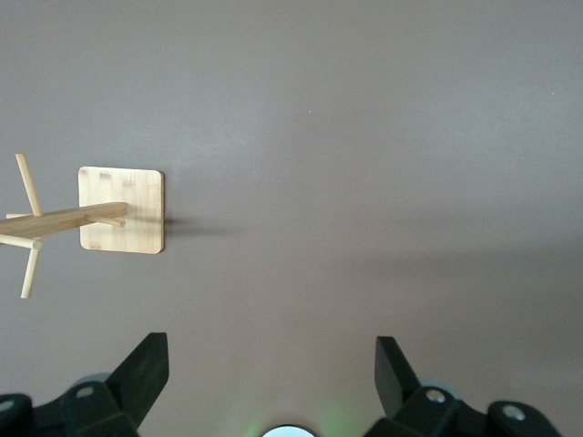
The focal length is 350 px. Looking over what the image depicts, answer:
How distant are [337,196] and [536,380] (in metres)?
0.535

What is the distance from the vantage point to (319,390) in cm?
70.7

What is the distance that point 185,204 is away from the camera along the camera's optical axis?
0.664 m

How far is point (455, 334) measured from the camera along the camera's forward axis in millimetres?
680

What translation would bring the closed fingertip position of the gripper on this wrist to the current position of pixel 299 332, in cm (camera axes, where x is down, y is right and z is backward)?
(15.4, 2.0, -52.7)

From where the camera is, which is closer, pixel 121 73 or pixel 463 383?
pixel 121 73

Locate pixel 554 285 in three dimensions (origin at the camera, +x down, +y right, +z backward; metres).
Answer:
(0.119, 0.491, -0.661)

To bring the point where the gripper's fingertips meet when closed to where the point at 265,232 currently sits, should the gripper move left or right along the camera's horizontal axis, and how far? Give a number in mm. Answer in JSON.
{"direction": "left", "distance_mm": 44}

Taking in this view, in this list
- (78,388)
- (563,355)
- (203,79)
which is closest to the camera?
(78,388)

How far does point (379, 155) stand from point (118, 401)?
1.943 ft

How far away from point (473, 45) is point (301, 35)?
11.70 inches

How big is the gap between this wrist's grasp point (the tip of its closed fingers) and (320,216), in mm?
502

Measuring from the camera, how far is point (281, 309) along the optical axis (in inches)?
27.00

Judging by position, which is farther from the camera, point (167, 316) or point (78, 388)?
point (167, 316)

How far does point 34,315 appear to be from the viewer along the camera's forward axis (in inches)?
27.83

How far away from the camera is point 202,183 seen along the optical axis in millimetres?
657

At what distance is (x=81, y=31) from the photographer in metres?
0.626

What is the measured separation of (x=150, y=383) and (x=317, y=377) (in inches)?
24.69

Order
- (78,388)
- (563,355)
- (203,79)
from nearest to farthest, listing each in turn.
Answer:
(78,388), (203,79), (563,355)

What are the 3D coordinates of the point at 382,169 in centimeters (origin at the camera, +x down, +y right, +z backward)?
(-9.6, 16.0, -64.2)

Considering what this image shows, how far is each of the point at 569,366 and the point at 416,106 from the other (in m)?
0.583

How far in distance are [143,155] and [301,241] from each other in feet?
1.099

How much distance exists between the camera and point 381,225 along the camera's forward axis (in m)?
0.656

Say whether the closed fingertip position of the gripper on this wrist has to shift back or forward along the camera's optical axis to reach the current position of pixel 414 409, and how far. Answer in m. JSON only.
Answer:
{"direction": "back", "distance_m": 0.059}

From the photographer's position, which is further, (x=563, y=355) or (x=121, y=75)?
(x=563, y=355)

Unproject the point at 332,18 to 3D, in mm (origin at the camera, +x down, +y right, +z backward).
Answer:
(-354, 65, -608)

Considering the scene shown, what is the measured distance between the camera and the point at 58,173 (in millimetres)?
665
